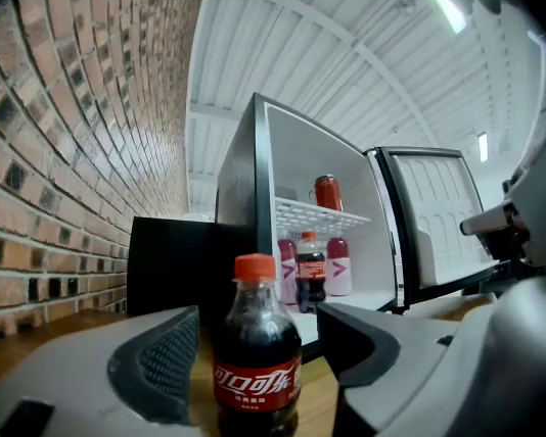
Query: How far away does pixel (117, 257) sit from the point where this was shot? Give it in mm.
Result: 426 mm
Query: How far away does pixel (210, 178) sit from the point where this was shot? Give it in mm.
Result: 3025 mm
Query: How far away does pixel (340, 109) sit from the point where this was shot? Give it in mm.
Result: 1789 mm
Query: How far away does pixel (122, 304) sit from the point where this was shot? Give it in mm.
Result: 415 mm
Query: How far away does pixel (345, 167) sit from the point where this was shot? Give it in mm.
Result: 485 mm
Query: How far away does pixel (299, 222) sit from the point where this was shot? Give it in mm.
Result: 380 mm
